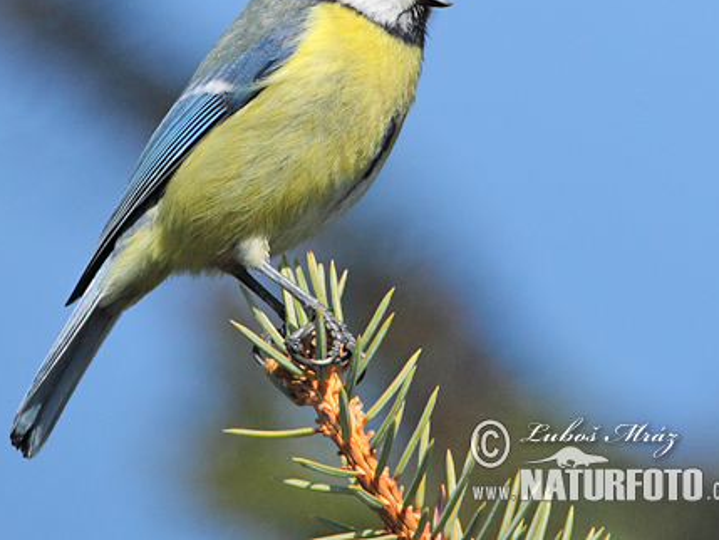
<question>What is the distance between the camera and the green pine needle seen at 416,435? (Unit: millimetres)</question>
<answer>about 215 millimetres</answer>
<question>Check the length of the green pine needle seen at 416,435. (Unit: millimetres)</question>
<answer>about 14 millimetres</answer>
